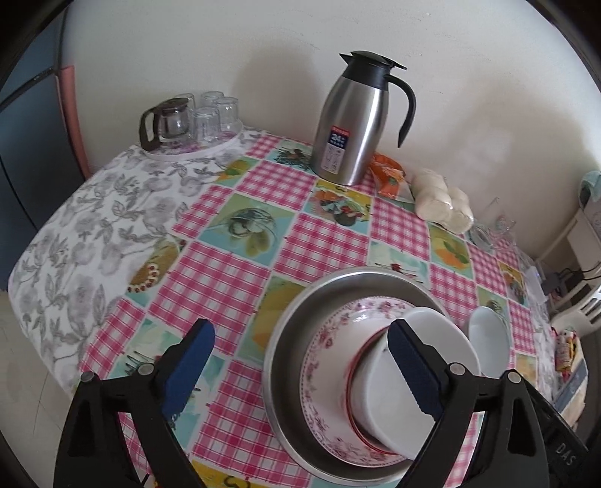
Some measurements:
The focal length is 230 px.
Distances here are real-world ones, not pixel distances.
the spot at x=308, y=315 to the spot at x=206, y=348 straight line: 5 inches
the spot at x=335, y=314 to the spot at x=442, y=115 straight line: 21 inches
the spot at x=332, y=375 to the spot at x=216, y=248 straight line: 9 inches
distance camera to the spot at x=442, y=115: 16 inches
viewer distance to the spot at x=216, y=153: 18 inches
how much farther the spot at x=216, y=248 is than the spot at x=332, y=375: 4 inches
